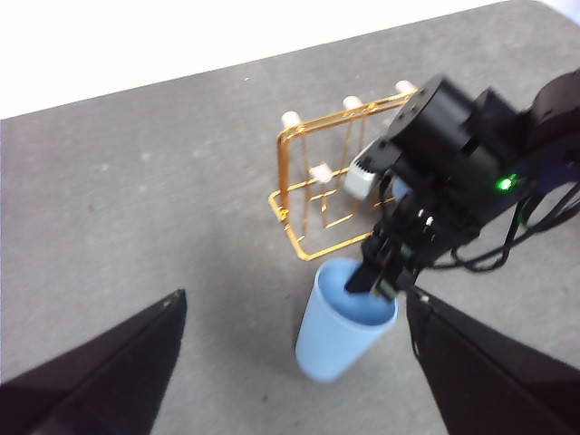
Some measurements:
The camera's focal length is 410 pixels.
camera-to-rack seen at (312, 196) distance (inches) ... 25.1
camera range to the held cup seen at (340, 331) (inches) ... 14.5
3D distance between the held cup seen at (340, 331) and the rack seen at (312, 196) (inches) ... 11.9
